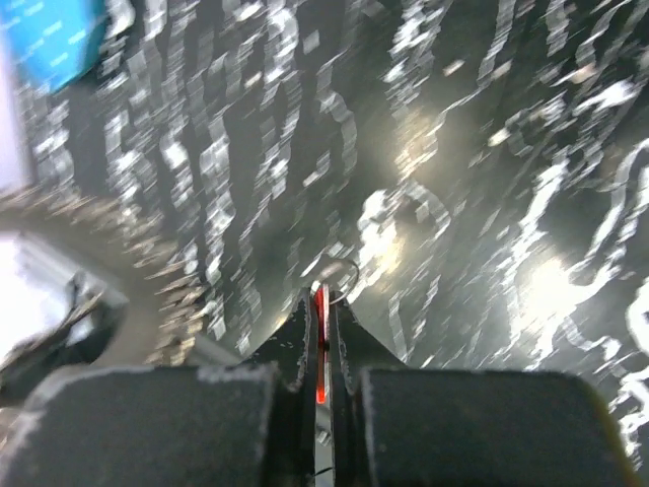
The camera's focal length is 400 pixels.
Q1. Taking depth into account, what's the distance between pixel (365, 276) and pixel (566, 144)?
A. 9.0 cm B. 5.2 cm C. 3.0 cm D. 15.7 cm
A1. D

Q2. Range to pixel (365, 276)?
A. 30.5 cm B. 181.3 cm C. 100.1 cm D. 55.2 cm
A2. A

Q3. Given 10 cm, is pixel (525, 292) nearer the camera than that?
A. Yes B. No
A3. B

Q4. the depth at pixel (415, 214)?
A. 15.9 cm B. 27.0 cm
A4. B

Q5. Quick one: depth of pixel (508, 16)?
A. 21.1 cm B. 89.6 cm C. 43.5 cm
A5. A

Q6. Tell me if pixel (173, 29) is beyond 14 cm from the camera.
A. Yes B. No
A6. A

